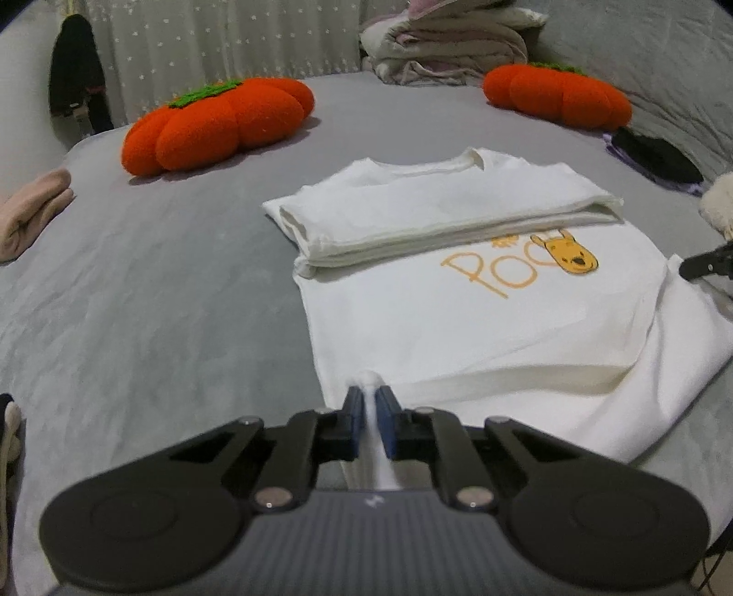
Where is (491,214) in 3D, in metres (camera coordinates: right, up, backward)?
(0.101, 0.088, -0.275)

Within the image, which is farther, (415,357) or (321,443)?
(415,357)

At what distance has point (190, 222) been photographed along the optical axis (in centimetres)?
32.5

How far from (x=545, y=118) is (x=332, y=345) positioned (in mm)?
733

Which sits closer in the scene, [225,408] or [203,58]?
[225,408]

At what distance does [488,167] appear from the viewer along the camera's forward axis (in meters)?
0.367

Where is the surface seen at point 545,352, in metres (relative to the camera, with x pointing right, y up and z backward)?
(0.097, -0.021, -0.177)

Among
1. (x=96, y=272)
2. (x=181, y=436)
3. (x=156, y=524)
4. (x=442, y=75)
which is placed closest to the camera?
(x=156, y=524)

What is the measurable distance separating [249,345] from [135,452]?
0.101 m

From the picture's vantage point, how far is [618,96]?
1.686 ft

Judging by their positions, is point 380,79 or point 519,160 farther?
point 380,79

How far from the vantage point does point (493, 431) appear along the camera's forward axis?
3.45 inches

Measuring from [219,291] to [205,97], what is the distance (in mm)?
455

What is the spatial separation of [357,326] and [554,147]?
0.507 meters

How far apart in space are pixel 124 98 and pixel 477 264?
8.909 feet

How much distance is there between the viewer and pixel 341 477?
14.7 cm

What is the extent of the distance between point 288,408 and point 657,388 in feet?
0.718

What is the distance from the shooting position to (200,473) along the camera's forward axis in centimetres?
6.2

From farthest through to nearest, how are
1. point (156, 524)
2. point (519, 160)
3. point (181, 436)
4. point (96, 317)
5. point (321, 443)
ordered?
1. point (519, 160)
2. point (96, 317)
3. point (181, 436)
4. point (321, 443)
5. point (156, 524)

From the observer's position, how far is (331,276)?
0.797 feet

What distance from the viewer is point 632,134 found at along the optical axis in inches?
16.64

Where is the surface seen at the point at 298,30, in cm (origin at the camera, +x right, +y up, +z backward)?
(-51.4, 193.4, -166.5)

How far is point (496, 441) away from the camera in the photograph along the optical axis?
0.083m
